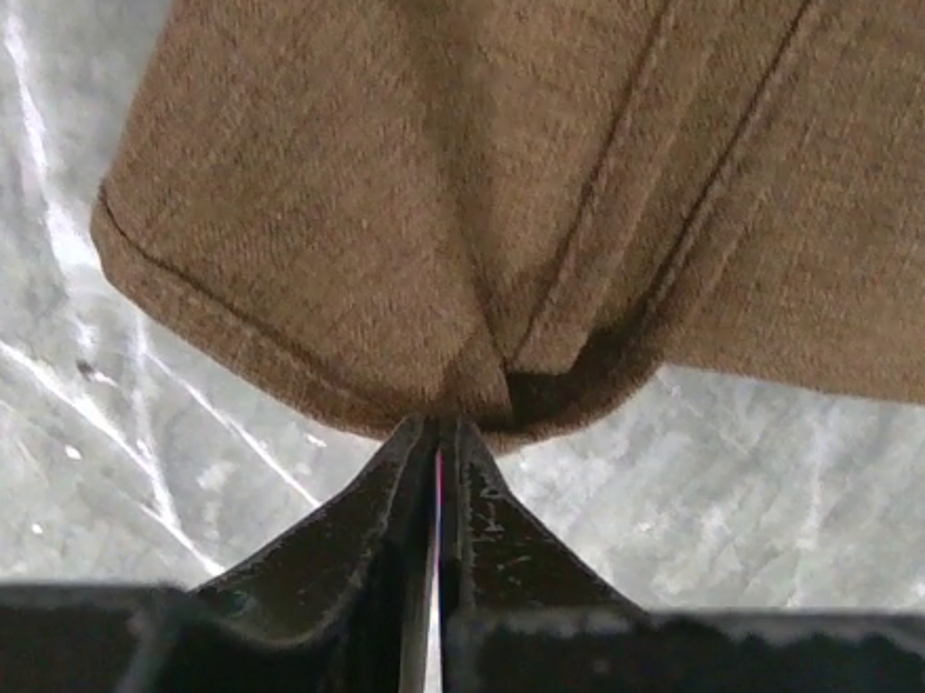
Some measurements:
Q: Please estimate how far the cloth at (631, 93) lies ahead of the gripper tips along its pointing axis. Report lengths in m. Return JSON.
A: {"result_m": 0.041}
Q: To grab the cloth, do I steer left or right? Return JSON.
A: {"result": "right"}
